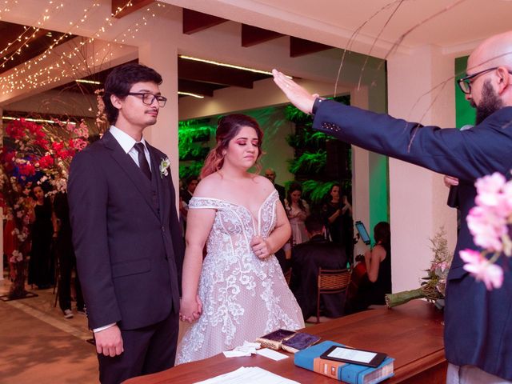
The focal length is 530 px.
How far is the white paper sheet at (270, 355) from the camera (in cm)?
196.0
